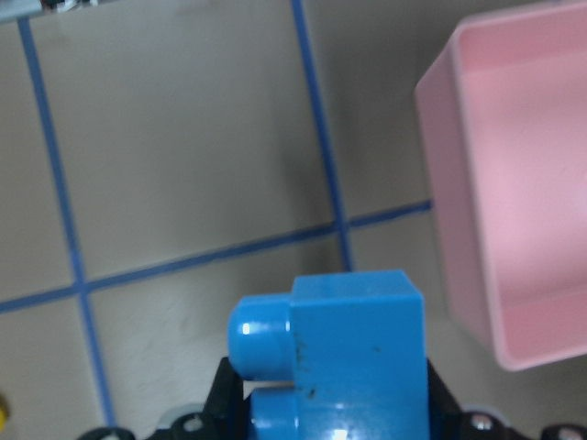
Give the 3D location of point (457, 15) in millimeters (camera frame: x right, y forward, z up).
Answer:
(153, 402, 196)

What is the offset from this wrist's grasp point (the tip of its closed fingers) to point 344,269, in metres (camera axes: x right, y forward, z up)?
(0.033, 0.240, 0.013)

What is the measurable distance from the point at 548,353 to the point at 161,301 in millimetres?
315

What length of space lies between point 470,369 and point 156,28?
1.427 ft

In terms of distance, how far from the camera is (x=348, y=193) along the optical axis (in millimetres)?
399

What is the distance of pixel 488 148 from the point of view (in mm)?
404

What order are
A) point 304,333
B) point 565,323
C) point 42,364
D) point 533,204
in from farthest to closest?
1. point 533,204
2. point 42,364
3. point 565,323
4. point 304,333

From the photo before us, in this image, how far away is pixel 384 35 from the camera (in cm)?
39.8

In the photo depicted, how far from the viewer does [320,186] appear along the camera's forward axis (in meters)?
0.397

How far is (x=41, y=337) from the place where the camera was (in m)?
0.382

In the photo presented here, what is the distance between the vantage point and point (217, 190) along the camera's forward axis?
391 mm

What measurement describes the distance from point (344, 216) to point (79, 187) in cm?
24.2

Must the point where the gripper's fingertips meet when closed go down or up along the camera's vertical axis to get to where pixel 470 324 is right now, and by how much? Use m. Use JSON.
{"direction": "down", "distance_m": 0.034}

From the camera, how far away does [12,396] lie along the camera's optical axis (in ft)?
1.251

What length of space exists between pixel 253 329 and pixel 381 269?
0.922 ft

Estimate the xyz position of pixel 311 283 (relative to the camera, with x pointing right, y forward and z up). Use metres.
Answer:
(0.005, 0.145, -0.021)

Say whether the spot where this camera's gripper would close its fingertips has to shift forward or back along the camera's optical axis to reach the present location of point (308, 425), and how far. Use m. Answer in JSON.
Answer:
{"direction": "back", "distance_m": 0.037}

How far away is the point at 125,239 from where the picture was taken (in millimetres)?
386

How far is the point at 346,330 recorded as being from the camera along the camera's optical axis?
127mm

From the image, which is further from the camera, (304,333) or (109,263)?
(109,263)

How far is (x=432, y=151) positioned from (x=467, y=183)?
71 mm

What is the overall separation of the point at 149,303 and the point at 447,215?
282mm

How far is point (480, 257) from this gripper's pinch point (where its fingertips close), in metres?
0.222

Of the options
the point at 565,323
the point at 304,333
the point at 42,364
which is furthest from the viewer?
the point at 42,364

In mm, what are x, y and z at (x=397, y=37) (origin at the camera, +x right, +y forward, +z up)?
(95, 399, 174)

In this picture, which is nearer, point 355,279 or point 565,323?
point 355,279

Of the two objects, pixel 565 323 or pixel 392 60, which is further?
pixel 392 60
